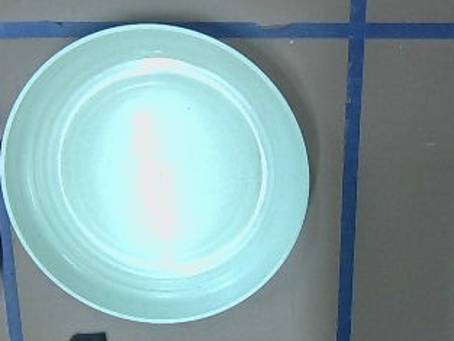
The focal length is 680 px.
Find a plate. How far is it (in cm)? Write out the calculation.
Location: (157, 176)
Opposite edges: (0, 173), (308, 173)
Apparent size = 308 − 0 = 308 px
True size ≈ 19.5 cm
Distance from the camera = focal length × true size ÷ apparent size = 680 × 19.5 ÷ 308 = 43.1 cm
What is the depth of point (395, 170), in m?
0.451
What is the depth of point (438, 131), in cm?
44.2
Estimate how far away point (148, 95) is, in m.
0.432
